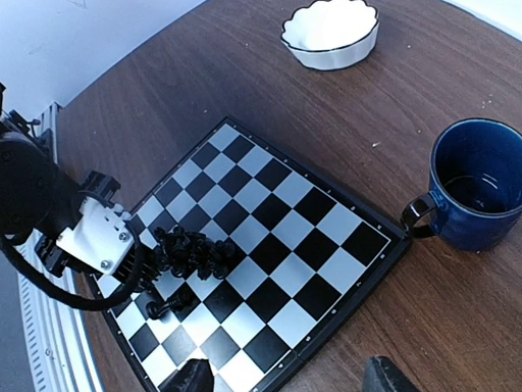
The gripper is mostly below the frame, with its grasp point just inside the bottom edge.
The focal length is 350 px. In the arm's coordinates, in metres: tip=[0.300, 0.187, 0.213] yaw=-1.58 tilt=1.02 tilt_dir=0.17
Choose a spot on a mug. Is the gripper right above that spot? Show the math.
Mug: at (484, 163)
Where the gripper would land: (356, 384)
Offset right in the image: about 0.140 m
Offset up in the image: about 0.166 m
Image right, in the arm's axes = (cos(yaw), sin(yaw)) = (cos(-1.58), sin(-1.58)) = (-0.009, -1.000)
Image up, in the arm's axes = (-sin(yaw), cos(yaw)) = (1.000, -0.009)
Move = offset right * image right + offset up * image up = 0.140 * (-0.009, -1.000) + 0.166 * (1.000, -0.009) = (0.165, -0.141) m
Target = tip + move = (0.300, 0.187) + (0.165, -0.141) = (0.465, 0.046) m
Length of the move = sqrt(0.165^2 + (-0.141)^2) = 0.217 m
Lined up (within 0.02 m)? 0.217 >= 0.02, so no
